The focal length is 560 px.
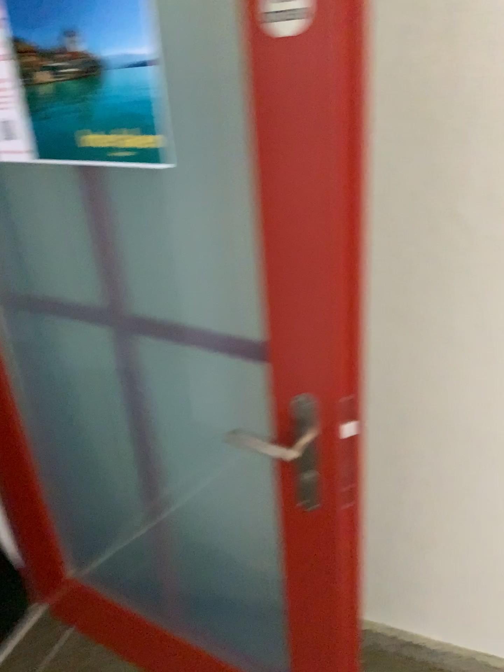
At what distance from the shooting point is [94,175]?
1042 mm

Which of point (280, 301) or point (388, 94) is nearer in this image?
point (280, 301)

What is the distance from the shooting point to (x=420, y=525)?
144 centimetres

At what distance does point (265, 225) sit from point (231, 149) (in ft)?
1.44

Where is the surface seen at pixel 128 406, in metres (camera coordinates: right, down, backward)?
(-0.26, 0.17, -1.19)

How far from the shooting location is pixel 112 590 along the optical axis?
62.9 inches

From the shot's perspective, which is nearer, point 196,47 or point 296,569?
point 296,569

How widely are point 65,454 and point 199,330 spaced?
719 mm

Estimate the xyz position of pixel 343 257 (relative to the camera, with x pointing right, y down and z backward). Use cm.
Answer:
(12, -10, -75)

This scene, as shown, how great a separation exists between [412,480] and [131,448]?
687mm

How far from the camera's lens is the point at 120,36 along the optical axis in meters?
0.86

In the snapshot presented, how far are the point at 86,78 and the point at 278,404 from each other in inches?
23.4

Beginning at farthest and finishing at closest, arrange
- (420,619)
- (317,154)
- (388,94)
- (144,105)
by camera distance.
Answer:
1. (420,619)
2. (388,94)
3. (144,105)
4. (317,154)

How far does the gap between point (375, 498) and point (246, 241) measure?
75cm

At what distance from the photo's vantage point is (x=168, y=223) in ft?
4.57

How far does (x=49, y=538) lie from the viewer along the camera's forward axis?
167 centimetres

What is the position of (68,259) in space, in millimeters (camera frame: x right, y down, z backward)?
(-365, -138, -1125)

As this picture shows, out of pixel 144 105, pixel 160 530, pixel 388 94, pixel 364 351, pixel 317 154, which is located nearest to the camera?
pixel 317 154

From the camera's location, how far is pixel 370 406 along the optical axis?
1339mm

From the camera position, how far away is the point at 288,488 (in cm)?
98

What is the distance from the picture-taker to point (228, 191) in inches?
48.4

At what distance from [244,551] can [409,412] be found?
49 centimetres
